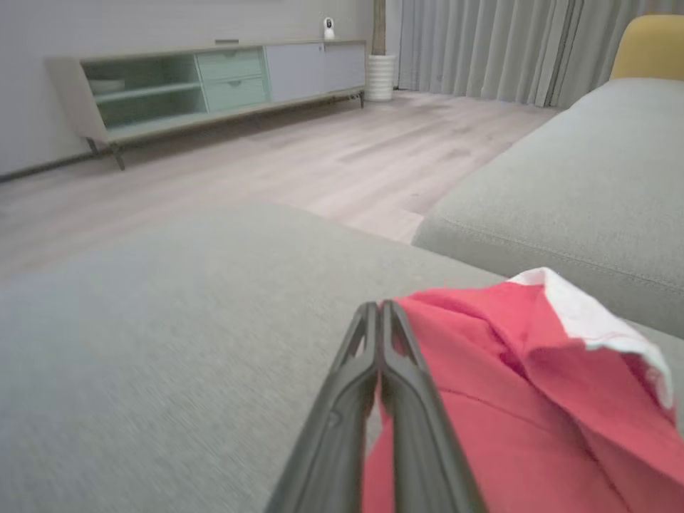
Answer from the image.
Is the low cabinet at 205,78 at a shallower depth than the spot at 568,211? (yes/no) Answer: no
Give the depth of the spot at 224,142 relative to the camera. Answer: I'd say 2.2 m.
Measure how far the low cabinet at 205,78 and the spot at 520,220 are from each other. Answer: Somewhere around 2.1 m.
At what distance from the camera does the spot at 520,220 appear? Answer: Around 0.5 m.
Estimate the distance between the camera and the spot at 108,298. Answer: Roughly 0.3 m from the viewpoint.
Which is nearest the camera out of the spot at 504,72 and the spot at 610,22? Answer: The spot at 610,22 is in front.
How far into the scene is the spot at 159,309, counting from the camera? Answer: Estimated at 0.3 m.
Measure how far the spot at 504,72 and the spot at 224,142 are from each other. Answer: Around 2.6 m, point to point.
